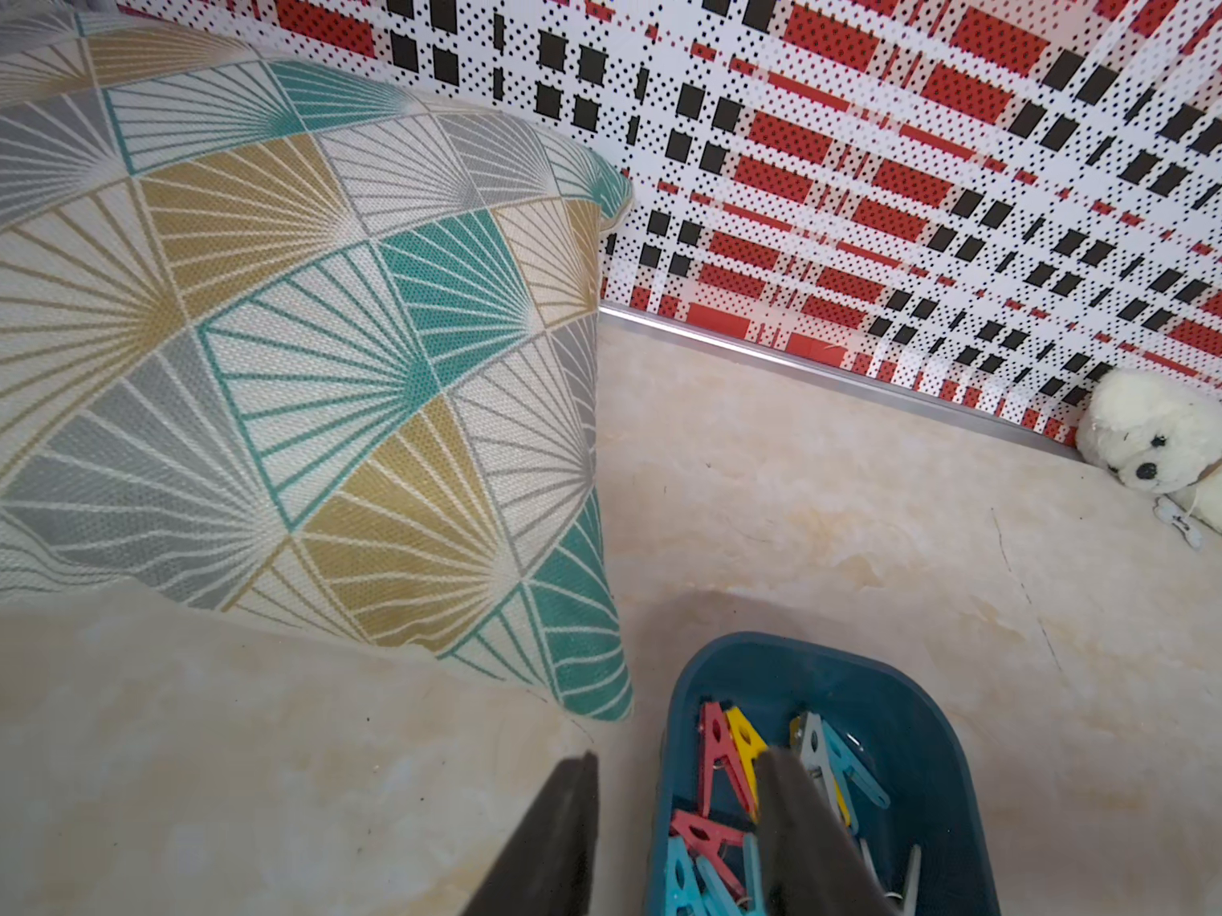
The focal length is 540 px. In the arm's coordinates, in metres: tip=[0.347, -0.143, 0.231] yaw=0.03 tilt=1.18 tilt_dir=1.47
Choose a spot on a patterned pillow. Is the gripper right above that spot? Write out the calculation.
Patterned pillow: at (245, 272)
Spot straight below the gripper: (536, 891)
Error right in the image ~ -0.150 m
Error up in the image ~ 0.163 m
Image right, in the arm's axes = (cos(yaw), sin(yaw)) = (cos(0.03), sin(0.03)) = (1.000, 0.030)
Image up, in the arm's axes = (-sin(yaw), cos(yaw)) = (-0.030, 1.000)
Move = error right * image right + error up * image up = -0.150 * (1.000, 0.030) + 0.163 * (-0.030, 1.000) = (-0.155, 0.159) m
Goal = tip + move = (0.347, -0.143) + (-0.155, 0.159) = (0.192, 0.016) m
Length of the move = sqrt((-0.155)**2 + 0.159**2) = 0.222 m
Lined up (within 0.02 m)? 0.222 >= 0.02, so no
